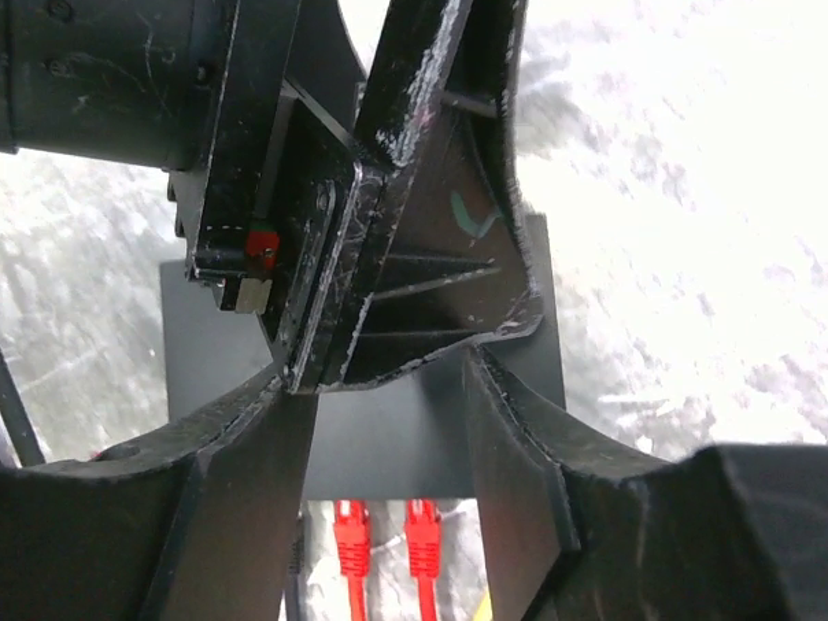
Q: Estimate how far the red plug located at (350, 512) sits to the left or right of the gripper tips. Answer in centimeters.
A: Left by 1.7 cm
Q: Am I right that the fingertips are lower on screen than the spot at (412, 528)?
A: No
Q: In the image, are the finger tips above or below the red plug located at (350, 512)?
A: Above
